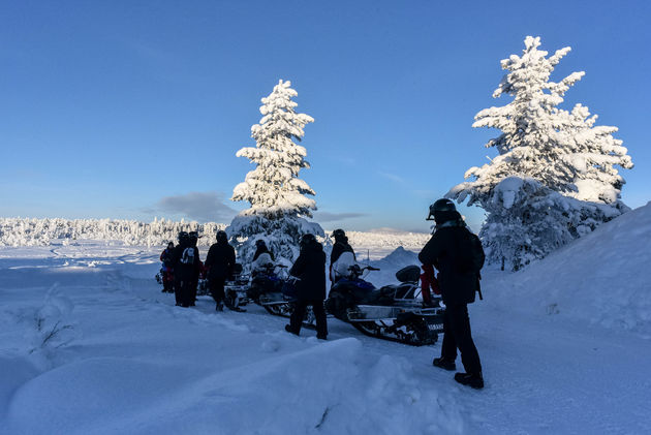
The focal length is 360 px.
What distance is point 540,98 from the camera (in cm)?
1552

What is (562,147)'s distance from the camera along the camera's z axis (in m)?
15.6

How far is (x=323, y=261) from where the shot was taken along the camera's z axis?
22.6 ft

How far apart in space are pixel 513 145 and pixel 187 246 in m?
14.7

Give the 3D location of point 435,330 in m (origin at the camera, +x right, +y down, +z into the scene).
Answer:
(1.83, 1.87, 5.91)

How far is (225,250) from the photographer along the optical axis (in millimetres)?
10055

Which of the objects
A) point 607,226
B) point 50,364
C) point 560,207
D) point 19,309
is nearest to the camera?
point 50,364

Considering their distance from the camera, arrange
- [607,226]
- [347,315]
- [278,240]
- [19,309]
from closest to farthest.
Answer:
[19,309] → [347,315] → [607,226] → [278,240]

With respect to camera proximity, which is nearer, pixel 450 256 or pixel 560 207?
pixel 450 256

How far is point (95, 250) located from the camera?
67.6 meters

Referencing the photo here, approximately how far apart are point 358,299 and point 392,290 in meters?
0.70

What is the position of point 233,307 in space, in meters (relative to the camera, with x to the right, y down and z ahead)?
(-2.67, 2.60, 10.25)

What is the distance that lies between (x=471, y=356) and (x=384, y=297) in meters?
2.95

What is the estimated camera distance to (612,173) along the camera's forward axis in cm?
2572

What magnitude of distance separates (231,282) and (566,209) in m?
12.4

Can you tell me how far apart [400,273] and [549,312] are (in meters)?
5.31

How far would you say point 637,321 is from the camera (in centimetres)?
738

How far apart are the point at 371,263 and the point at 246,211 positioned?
12283 millimetres

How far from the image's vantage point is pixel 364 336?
7.15 meters

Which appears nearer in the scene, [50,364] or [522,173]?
[50,364]

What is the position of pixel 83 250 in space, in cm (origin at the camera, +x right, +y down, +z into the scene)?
(-4555, 622, 6675)

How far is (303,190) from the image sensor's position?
20.8 metres

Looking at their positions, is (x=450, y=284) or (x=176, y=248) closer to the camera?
(x=450, y=284)
